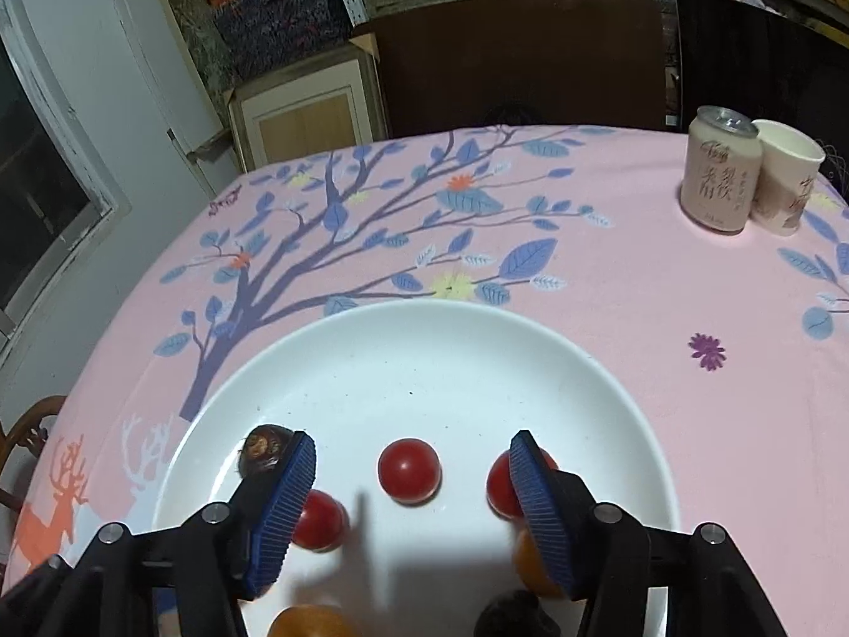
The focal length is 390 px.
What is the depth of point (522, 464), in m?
0.10
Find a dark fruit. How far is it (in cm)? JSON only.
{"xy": [514, 627], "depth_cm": 10.5}
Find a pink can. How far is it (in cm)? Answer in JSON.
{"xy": [720, 178], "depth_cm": 19.6}
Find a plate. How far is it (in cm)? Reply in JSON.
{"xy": [443, 345], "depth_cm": 20.8}
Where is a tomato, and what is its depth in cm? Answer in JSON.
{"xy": [410, 471], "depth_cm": 15.8}
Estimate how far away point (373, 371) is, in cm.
21.9
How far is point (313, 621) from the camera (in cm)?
11.8
